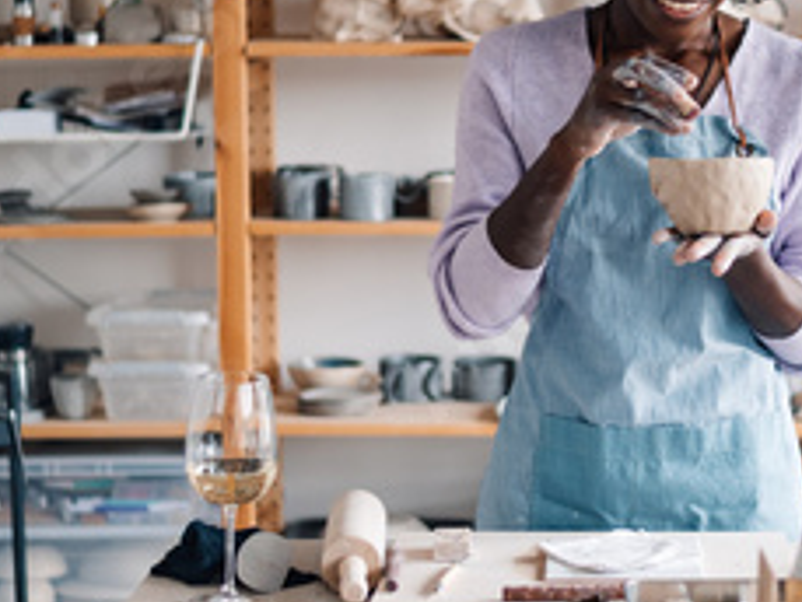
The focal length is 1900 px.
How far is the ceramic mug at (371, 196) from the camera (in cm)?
352.3
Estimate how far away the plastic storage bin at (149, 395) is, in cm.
353.7
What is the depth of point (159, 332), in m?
3.551
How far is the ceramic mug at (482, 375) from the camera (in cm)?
364.4
